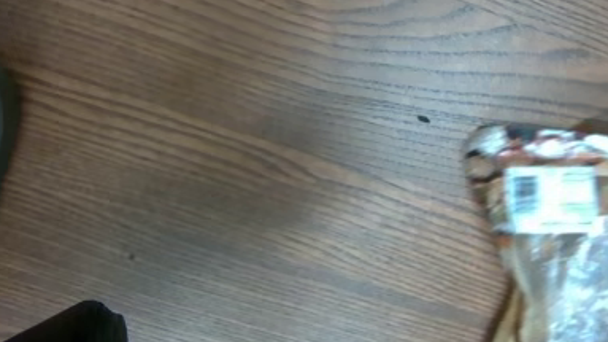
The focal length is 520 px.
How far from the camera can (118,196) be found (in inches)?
13.33

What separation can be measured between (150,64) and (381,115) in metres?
0.146

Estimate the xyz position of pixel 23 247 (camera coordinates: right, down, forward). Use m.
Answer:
(-0.174, 0.047, 0.345)

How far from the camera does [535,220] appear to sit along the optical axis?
336 millimetres

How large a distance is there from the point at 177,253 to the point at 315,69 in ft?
0.483

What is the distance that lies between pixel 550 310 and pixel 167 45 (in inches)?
12.21

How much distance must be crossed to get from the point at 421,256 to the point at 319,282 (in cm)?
7.0

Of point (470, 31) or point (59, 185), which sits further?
point (59, 185)

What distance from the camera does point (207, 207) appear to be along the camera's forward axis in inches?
13.35

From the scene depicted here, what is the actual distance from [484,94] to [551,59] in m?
0.050

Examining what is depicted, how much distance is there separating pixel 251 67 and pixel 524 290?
0.237 metres

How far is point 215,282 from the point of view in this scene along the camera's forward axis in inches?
13.67

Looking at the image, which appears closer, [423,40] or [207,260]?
[423,40]

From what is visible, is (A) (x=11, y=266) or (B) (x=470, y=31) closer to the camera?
(B) (x=470, y=31)

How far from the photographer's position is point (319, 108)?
0.328 metres

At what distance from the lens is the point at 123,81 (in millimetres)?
327

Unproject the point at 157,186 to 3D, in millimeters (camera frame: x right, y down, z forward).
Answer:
(-90, 10, 337)

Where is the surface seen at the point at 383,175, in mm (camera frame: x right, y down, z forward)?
(52, 3, 334)

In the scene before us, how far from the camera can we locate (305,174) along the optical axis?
33.5 centimetres

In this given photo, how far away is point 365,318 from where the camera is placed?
0.350 meters

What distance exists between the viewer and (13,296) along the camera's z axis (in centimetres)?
35.1
